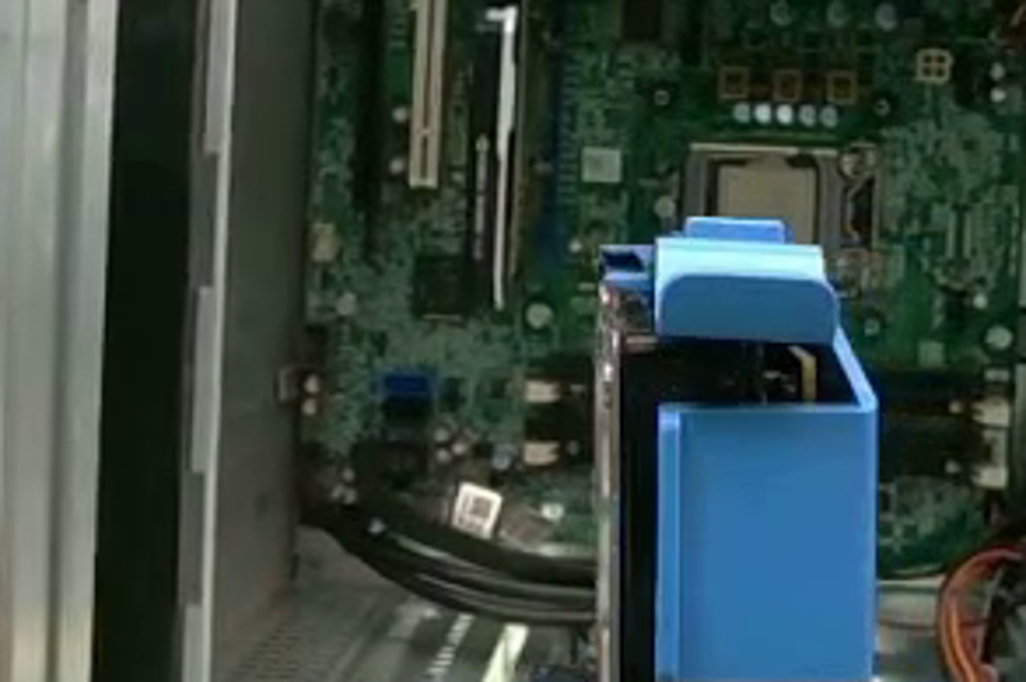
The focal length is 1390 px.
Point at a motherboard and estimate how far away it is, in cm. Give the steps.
Position in the image: (614, 29)
Edges: (314, 174), (1024, 202)
Span in the image = √((1024 − 314)² + (202 − 174)²) = 711 px
Real span ≈ 24.3 cm
Distance = focal length × real span ÷ span in the image = 1390 × 24.3 ÷ 711 = 47.5 cm
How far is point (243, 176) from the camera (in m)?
0.413
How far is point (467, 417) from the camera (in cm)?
47.5
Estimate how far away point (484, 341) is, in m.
0.476
